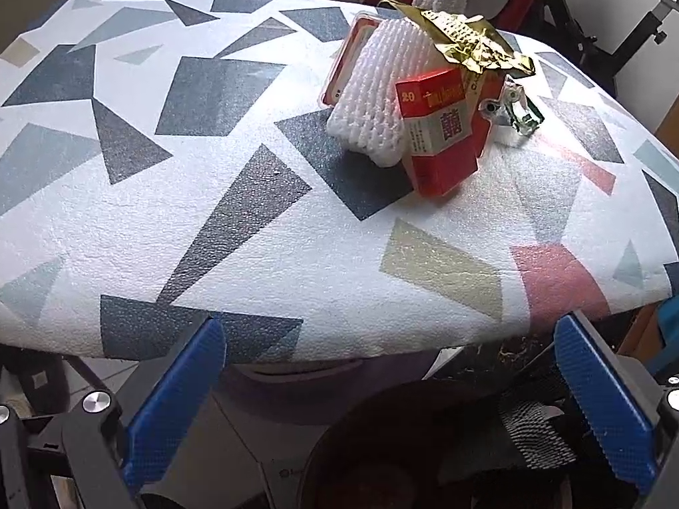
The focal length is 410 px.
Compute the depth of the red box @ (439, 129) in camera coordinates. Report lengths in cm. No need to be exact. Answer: 29 centimetres
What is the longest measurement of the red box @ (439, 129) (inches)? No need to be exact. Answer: 4 inches
